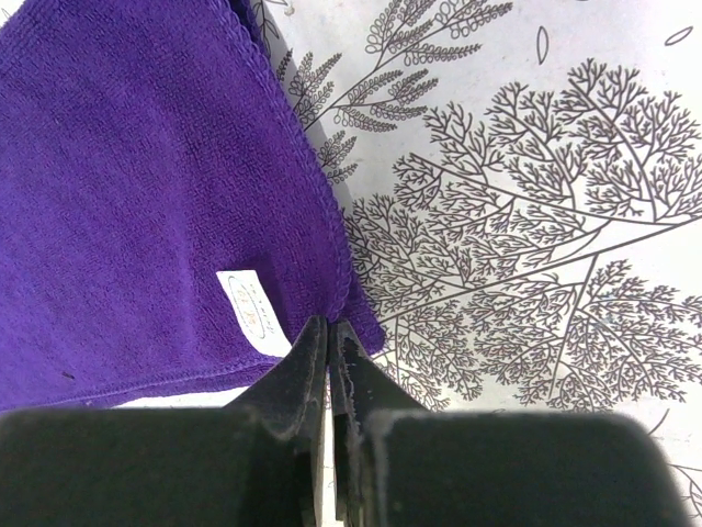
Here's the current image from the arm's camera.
Pick the nearer of point 158,296 and point 109,391. It looks like point 158,296 is nearer.
Which is nearer to us in this shot, point 687,456 or point 591,181? Point 591,181 is in front.
need distance point 378,93 to point 364,195
A rough figure will do. The distance is about 1 inch.
Can you tell how far point 364,195 is from the camera? A rough figure will do. The depth is 6 inches.
Give me the depth of point 626,358. A rough figure will do. Roughly 5 inches.
Point 626,358 from point 109,391, distance? A rough figure will do. That's roughly 9 inches.
Give me the depth of point 378,93. A rough figure will do. 5 inches.
